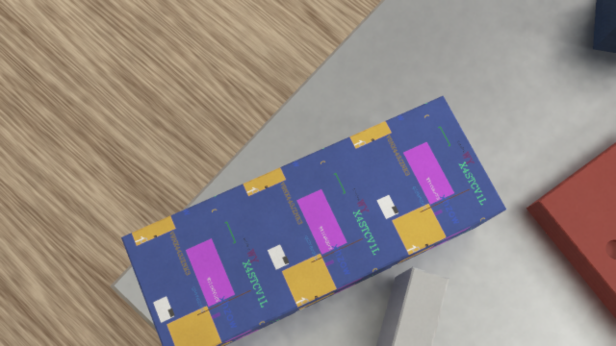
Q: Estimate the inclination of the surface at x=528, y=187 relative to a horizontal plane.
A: 0°.
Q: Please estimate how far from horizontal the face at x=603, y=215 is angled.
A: 0°.
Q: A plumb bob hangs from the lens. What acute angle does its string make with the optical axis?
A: 15°.
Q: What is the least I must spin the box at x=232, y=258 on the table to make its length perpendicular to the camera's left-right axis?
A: 66°.
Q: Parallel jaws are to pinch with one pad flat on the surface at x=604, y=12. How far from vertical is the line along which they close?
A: 90°.
